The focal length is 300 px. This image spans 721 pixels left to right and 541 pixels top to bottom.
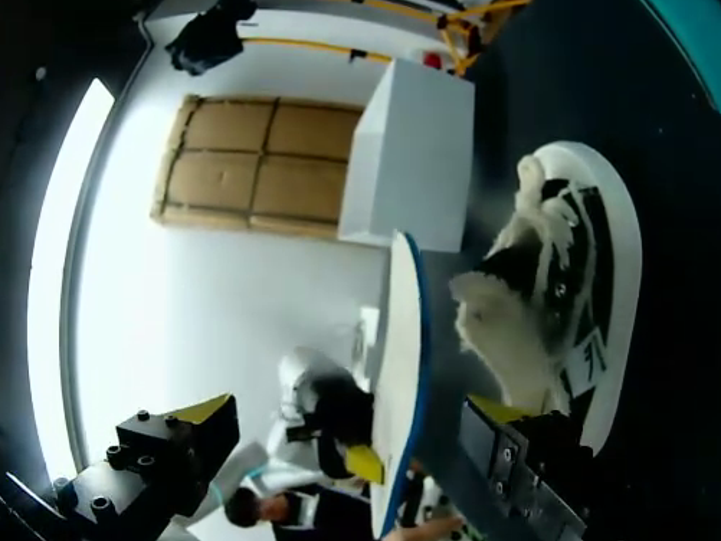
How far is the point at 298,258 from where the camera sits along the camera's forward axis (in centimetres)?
161.0

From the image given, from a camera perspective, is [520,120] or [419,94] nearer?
[520,120]

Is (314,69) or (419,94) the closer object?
(419,94)

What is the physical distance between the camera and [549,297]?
142 millimetres

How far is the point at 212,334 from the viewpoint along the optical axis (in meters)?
1.493

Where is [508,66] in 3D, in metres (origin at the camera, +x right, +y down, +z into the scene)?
(0.207, -0.289, 0.320)

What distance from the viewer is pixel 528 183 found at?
0.602 ft

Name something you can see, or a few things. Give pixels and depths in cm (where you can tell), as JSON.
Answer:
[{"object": "shoe", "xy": [567, 284], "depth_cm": 14.6}, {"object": "insole", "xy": [402, 370]}]

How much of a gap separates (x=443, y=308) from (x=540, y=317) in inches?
12.67

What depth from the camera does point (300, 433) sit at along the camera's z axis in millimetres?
272

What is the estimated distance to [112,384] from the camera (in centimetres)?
130.7

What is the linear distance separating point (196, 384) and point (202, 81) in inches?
75.94

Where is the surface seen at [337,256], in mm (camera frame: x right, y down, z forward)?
(-124, -75, 1645)

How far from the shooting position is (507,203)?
12.98 inches

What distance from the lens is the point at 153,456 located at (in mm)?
55

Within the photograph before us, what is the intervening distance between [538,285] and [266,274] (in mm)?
1553

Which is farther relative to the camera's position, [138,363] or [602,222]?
[138,363]

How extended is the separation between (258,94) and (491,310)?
1.943 metres
